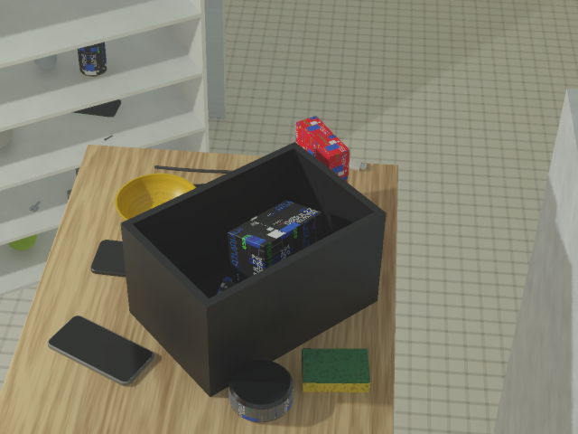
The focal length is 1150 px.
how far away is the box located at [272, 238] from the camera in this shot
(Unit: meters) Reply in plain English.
Roughly 1.55 m from the viewpoint.
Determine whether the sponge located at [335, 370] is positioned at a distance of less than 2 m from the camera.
yes
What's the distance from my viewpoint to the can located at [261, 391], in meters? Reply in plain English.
Roughly 1.51 m.
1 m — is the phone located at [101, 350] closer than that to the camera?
no
